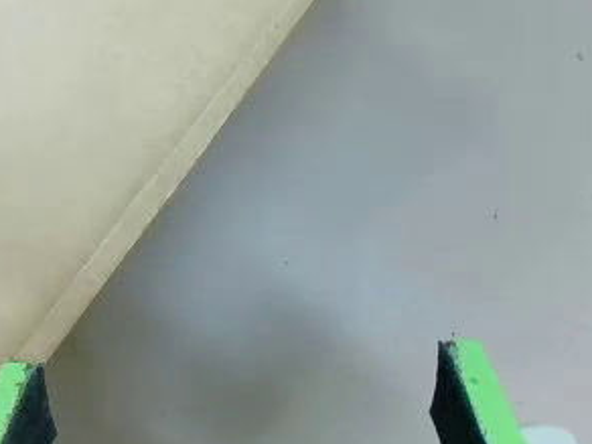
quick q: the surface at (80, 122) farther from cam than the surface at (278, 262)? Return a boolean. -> false
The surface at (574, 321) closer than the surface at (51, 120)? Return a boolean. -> false
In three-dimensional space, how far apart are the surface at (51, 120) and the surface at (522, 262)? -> about 212 mm
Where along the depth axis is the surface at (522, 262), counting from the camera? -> about 293 mm
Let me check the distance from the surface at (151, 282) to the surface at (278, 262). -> about 47 mm
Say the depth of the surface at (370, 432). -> about 273 mm
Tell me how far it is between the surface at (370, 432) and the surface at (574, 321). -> about 101 mm
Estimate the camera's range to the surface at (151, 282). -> about 257 mm
